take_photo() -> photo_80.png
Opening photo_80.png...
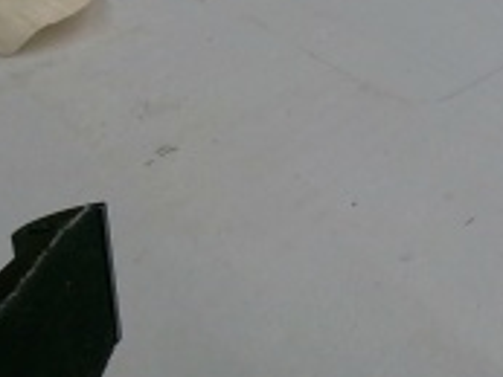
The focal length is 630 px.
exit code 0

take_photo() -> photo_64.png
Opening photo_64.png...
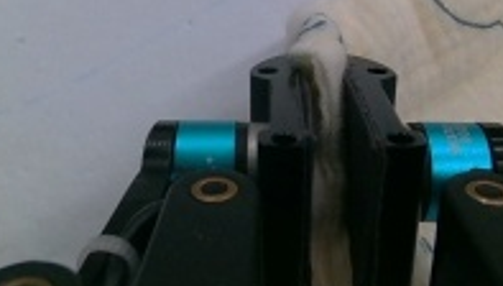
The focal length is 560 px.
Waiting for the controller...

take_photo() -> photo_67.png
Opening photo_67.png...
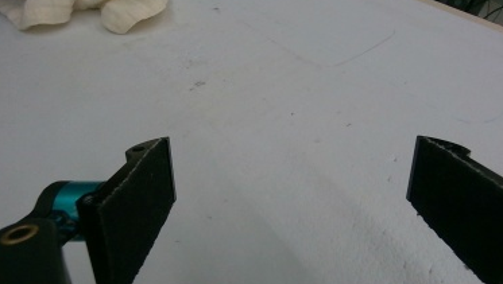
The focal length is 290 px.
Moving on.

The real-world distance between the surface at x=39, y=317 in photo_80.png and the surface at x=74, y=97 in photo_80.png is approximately 23.6 centimetres.
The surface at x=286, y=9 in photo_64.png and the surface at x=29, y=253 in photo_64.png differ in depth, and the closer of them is the surface at x=29, y=253 in photo_64.png.
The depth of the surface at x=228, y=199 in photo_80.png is 24.8 centimetres.
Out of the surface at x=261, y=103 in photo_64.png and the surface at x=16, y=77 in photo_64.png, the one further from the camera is the surface at x=16, y=77 in photo_64.png.
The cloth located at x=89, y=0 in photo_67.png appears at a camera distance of 31.6 centimetres.
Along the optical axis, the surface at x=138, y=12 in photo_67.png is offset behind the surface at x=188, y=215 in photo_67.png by 13.5 centimetres.
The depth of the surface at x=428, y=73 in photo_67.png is 27.7 centimetres.
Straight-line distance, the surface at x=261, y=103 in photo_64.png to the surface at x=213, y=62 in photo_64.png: 5.0 centimetres.
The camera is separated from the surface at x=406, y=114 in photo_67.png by 23.5 centimetres.
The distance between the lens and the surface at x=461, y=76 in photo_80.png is 30.6 centimetres.
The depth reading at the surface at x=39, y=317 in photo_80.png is 8.0 centimetres.
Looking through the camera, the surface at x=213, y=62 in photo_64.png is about 14.3 centimetres away.
